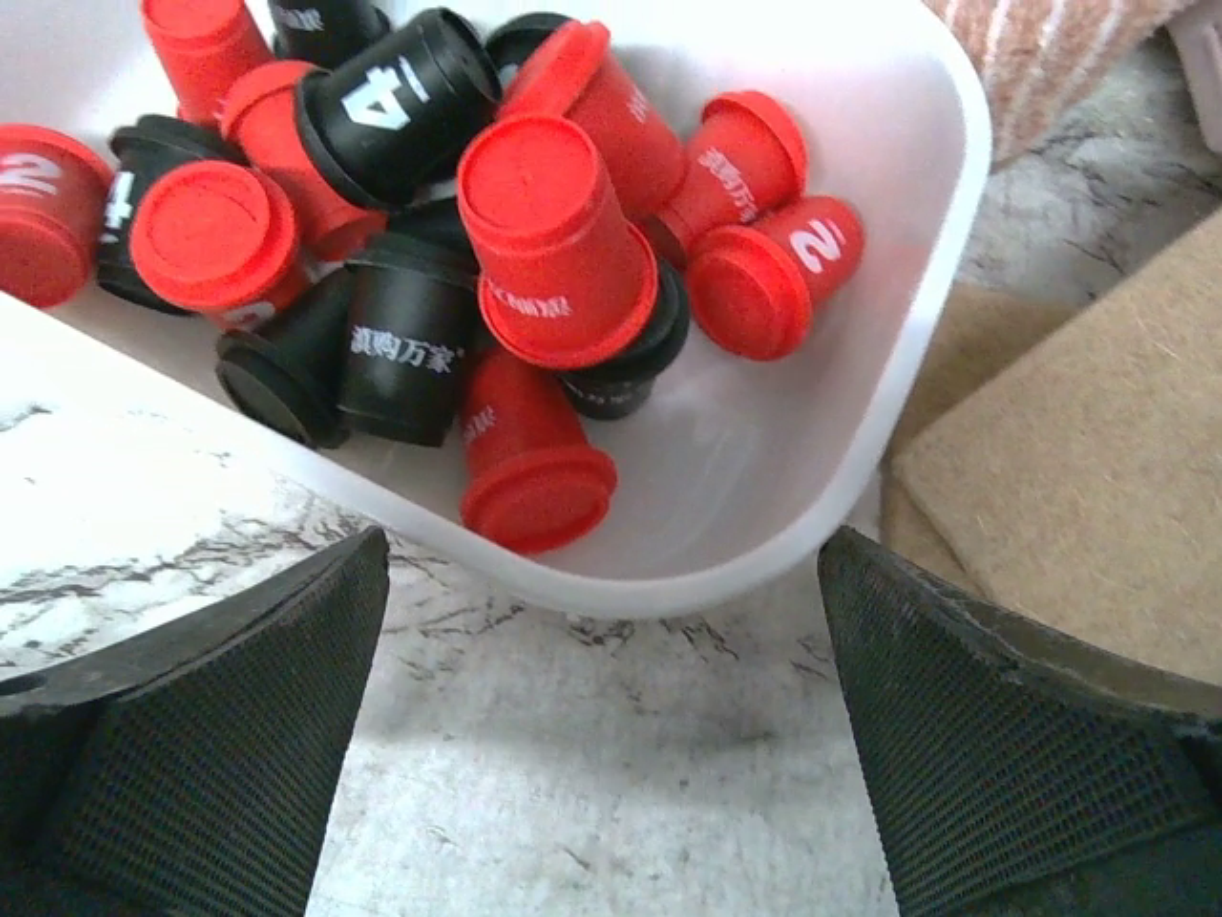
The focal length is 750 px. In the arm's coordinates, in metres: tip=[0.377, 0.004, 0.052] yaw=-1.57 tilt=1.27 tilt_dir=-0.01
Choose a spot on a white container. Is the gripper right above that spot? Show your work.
White container: pixel (745, 459)
Going straight down, the gripper lands at: (587, 599)
Offset right in the picture ≈ 0.040 m
Offset up in the picture ≈ 0.036 m
Picture right, in the arm's axes = (cos(yaw), sin(yaw)) = (cos(-1.57), sin(-1.57)) = (0.001, -1.000)
Picture up, in the arm's axes = (-sin(yaw), cos(yaw)) = (1.000, 0.001)
Move = offset right * picture right + offset up * picture up = 0.040 * (0.001, -1.000) + 0.036 * (1.000, 0.001) = (0.036, -0.040) m
Target = tip + move = (0.377, 0.004) + (0.036, -0.040) = (0.413, -0.036) m
Distance to move = sqrt(0.036^2 + (-0.040)^2) = 0.054 m
Lined up (within 0.02 m)? 0.054 >= 0.02, so no
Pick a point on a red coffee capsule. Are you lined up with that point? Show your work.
Red coffee capsule: pixel (541, 488)
Going straight down, the gripper lands at: (587, 599)
Offset right in the picture ≈ -0.010 m
Offset up in the picture ≈ 0.016 m
Picture right, in the arm's axes = (cos(yaw), sin(yaw)) = (cos(-1.57), sin(-1.57)) = (0.001, -1.000)
Picture up, in the arm's axes = (-sin(yaw), cos(yaw)) = (1.000, 0.001)
Move = offset right * picture right + offset up * picture up = -0.010 * (0.001, -1.000) + 0.016 * (1.000, 0.001) = (0.016, 0.010) m
Target = tip + move = (0.377, 0.004) + (0.016, 0.010) = (0.393, 0.014) m
Distance to move = sqrt(0.016^2 + 0.010^2) = 0.019 m
Lined up (within 0.02 m)? 0.019 < 0.02, so yes
